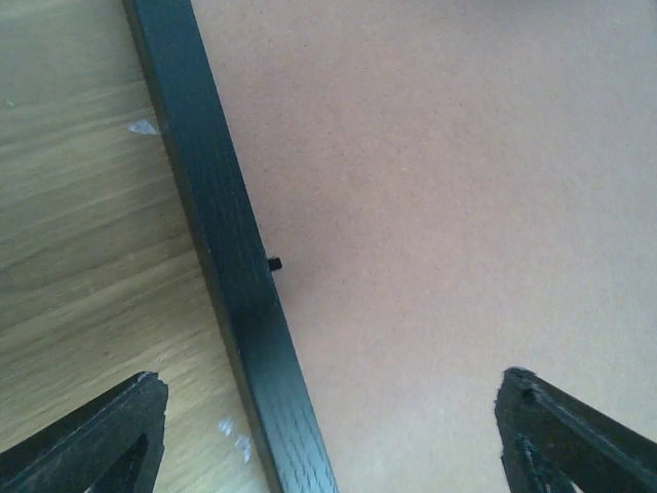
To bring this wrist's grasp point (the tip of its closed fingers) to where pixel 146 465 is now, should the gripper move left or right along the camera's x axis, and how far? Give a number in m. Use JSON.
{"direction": "left", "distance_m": 0.040}

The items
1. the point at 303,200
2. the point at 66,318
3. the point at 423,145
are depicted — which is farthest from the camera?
the point at 423,145

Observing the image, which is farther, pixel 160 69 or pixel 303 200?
pixel 303 200

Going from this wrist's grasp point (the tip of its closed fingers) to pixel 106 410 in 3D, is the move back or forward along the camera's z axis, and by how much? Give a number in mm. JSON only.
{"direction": "back", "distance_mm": 21}

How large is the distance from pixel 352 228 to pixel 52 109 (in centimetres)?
11.6

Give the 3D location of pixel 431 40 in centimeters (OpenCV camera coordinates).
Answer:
(5.2, -10.4, 19.7)

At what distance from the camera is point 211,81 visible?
13.8 centimetres

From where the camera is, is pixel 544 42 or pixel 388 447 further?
pixel 544 42

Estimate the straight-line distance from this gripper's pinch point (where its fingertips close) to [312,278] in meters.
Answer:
0.068

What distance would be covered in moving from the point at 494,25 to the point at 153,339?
0.749 ft

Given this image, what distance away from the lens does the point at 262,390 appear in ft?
0.427

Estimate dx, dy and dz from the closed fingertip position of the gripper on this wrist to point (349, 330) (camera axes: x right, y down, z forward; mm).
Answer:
(8, -2, 67)

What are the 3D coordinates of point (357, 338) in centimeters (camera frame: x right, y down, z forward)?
(1.2, 3.6, 16.4)

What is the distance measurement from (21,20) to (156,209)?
0.076 metres

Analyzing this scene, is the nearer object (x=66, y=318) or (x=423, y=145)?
(x=66, y=318)

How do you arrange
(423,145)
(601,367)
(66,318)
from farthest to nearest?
(601,367)
(423,145)
(66,318)

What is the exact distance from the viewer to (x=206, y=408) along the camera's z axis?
0.478ft

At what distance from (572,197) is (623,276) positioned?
59 millimetres

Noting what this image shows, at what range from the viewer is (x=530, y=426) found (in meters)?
0.080

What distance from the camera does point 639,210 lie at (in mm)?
248

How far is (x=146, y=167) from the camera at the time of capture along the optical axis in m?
0.146

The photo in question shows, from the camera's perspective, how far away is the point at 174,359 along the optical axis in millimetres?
143

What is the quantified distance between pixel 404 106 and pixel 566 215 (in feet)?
0.371

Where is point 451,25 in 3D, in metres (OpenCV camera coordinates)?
(0.063, -0.115, 0.204)

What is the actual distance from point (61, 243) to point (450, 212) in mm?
159

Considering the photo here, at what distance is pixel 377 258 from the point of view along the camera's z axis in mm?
172

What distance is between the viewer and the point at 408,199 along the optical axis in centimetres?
18.2
